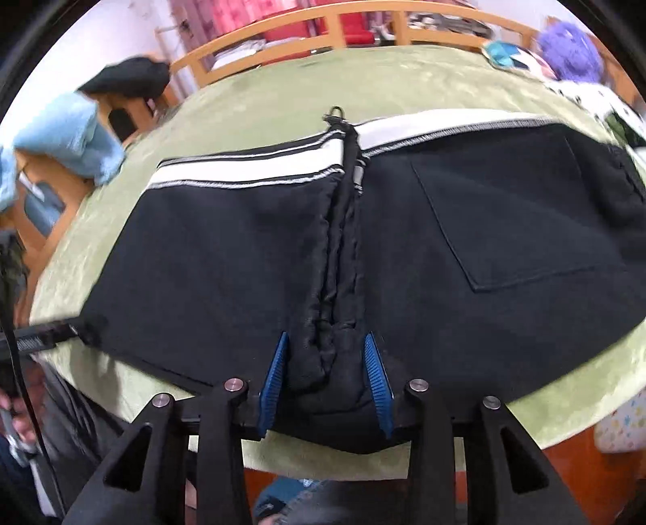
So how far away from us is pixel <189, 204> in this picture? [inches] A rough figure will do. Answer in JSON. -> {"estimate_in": 8}
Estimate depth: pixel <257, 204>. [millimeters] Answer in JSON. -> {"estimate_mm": 185}
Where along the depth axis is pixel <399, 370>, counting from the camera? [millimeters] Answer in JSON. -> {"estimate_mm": 85}
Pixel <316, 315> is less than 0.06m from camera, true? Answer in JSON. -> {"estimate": false}
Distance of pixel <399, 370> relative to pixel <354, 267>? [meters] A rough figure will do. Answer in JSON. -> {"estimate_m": 0.07}
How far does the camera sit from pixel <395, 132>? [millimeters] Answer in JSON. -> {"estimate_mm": 192}
